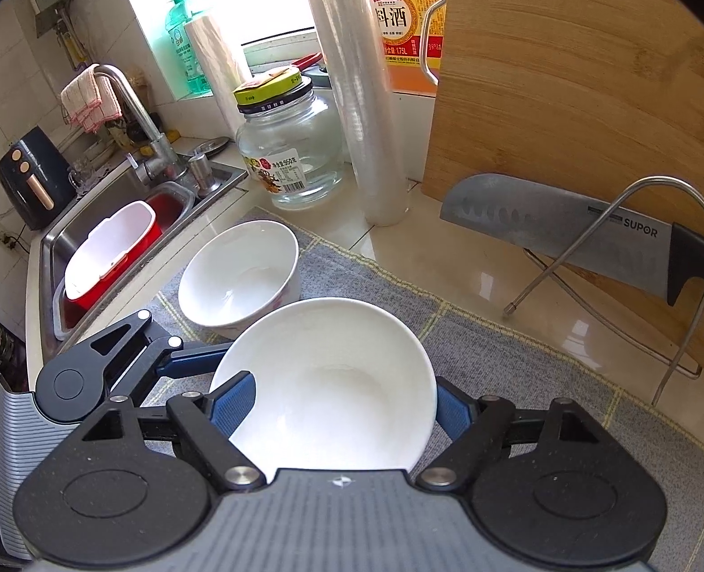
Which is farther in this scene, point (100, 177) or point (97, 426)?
point (100, 177)

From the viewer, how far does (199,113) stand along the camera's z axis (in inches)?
22.95

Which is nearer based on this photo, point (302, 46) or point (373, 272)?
point (373, 272)

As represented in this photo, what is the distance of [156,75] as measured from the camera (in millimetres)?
558

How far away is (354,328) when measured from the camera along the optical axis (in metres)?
0.15

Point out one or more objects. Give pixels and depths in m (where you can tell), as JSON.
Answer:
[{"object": "sink", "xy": [128, 203]}, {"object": "knife", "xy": [554, 231], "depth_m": 0.180}, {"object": "wooden cutting board", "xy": [568, 92], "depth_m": 0.140}, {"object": "glass jar", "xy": [293, 155]}]

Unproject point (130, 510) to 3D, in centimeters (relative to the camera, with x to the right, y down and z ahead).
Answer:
(-3.8, 3.8, 3.8)

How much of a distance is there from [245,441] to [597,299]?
10.65 inches

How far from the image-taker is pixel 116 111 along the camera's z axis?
44.5 cm

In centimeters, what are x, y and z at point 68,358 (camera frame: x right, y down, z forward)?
(-14.4, 3.5, 12.2)

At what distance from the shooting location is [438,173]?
23.7 centimetres

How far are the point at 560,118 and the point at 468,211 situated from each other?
9.8 cm

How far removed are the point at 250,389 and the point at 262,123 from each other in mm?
275

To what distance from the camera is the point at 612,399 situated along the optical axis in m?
0.17

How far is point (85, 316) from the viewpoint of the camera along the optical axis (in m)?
0.34

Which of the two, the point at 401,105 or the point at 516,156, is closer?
the point at 516,156

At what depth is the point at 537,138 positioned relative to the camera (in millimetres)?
169

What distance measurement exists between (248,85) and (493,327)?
31.4 cm
